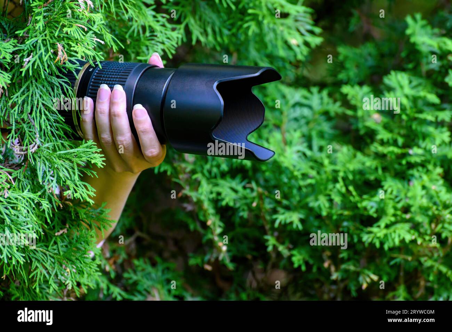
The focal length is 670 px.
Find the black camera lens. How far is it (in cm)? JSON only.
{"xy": [186, 104], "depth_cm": 71.1}
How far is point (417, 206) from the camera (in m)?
1.023
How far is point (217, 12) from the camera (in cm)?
102.7
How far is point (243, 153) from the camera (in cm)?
73.0
